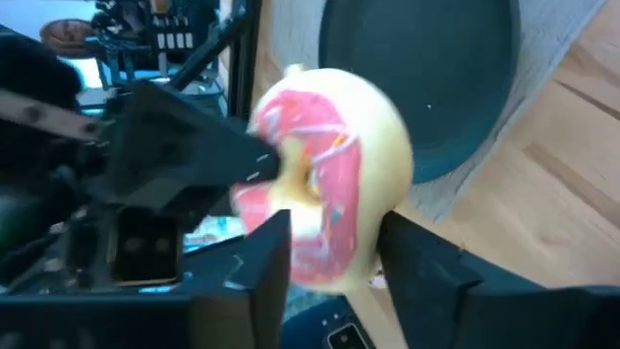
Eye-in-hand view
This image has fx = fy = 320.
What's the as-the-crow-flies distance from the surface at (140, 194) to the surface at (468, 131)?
That's roughly 20.7 centimetres.

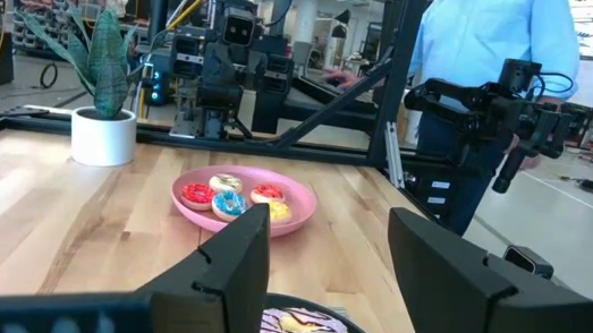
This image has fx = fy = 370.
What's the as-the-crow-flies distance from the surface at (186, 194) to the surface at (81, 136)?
That's roughly 18.7 centimetres.

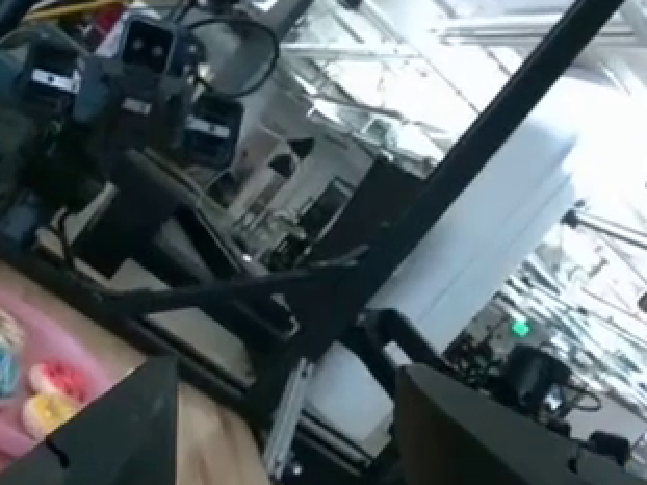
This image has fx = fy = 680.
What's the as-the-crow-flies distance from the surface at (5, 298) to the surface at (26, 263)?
That's roughly 13.2 centimetres.

